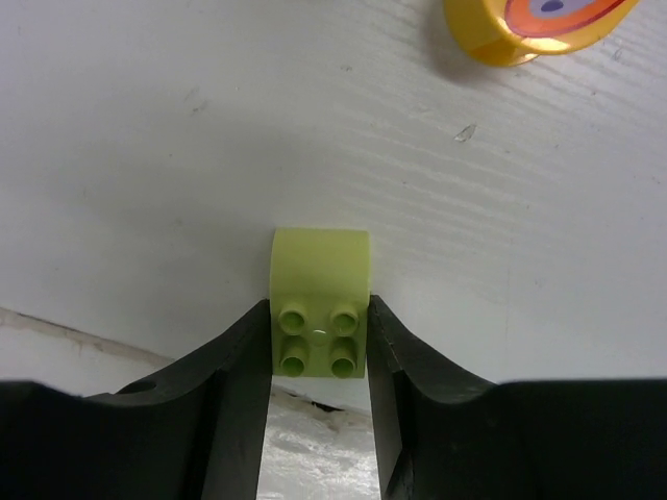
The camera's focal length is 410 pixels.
What's the distance to point [100, 274] from the camera position?
Around 6 in
Is point [340, 446] nearer the camera than point [558, 209], or is it the reverse?
Point [558, 209]
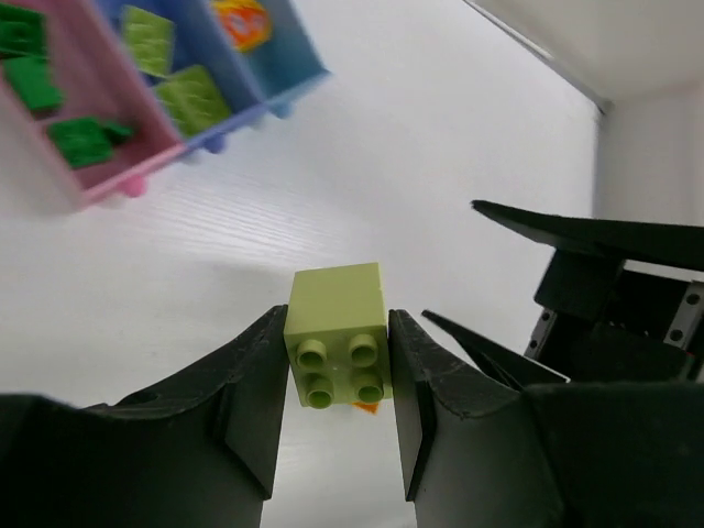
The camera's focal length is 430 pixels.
What's the distance to point [494, 298] from the camera position?
Around 25 in
Is point [99, 23] nearer the camera than point [161, 68], or is it the reverse?
Point [99, 23]
